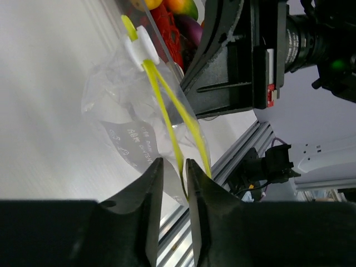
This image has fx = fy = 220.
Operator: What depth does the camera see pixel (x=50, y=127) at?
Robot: 308 mm
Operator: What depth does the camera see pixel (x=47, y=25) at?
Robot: 345 mm
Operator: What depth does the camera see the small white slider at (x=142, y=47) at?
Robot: 145 mm
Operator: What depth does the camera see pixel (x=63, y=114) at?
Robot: 326 mm
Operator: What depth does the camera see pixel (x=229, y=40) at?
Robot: 174 mm
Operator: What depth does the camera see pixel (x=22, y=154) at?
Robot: 277 mm
